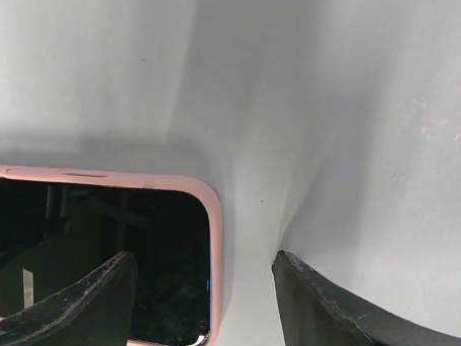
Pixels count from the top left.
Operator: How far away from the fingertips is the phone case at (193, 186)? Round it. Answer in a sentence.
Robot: From the end effector fingertips to the phone case at (193, 186) it is 3 cm.
